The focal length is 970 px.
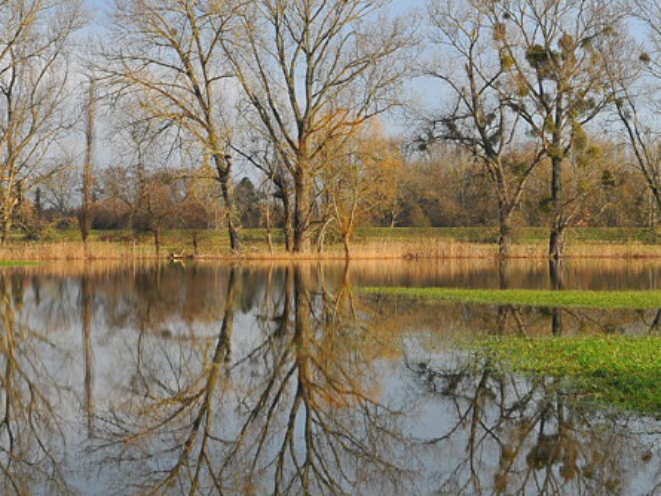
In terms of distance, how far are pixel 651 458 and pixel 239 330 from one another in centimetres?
1087

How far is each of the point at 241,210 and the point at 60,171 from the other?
9803mm

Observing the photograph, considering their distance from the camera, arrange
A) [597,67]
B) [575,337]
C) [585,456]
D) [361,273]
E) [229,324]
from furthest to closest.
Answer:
[597,67]
[361,273]
[229,324]
[575,337]
[585,456]

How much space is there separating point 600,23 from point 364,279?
829 inches

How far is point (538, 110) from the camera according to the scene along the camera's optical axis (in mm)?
45338

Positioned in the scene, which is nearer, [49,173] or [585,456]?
[585,456]

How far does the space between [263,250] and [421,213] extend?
82.8 ft

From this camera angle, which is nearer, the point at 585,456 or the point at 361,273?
the point at 585,456

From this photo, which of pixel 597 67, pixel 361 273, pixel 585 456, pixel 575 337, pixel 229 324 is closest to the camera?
pixel 585 456

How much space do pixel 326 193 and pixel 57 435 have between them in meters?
38.0

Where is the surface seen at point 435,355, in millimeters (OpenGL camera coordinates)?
(1545, -1555, -14263)

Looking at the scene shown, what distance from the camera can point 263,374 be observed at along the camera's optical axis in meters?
12.9

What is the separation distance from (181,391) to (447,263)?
3195 cm

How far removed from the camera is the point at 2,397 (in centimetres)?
1150

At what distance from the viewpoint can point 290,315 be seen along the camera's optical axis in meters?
20.6

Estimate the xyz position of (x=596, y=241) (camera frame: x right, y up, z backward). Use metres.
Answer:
(15.26, 0.37, -55.14)

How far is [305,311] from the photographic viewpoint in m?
21.6

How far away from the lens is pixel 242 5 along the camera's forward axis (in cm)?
4478

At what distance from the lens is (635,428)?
9178 millimetres

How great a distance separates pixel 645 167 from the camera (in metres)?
48.6

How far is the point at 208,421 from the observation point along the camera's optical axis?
33.1 ft

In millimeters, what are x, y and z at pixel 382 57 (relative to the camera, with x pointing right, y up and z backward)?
(2448, 8949, -45116)

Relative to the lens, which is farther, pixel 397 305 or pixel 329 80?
pixel 329 80
